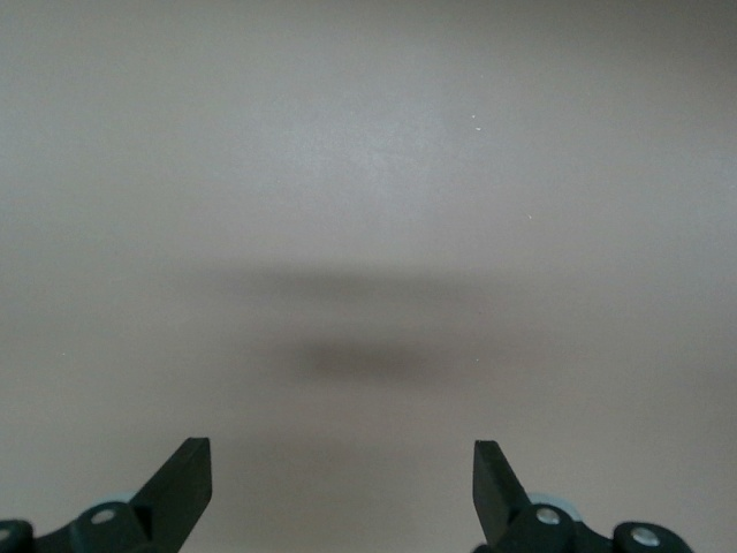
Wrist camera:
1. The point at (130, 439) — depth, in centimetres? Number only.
48.0
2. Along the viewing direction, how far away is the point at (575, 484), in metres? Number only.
0.496
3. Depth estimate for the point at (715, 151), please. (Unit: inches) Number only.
17.4
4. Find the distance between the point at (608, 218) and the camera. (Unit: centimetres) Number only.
44.8
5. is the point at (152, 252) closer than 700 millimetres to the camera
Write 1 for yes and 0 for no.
1
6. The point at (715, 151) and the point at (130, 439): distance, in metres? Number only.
0.674
